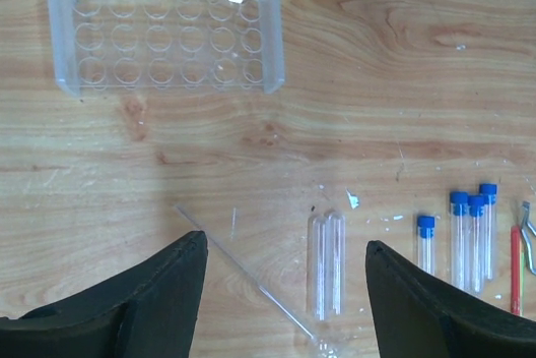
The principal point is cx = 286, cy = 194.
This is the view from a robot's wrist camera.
**Question:** Find x, y, z, in mm, such that the test tube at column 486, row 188 is at the fingertip point plus (x, y, z) along the camera axes x right, y down, z forward.
**Answer:** (170, -24, 183)

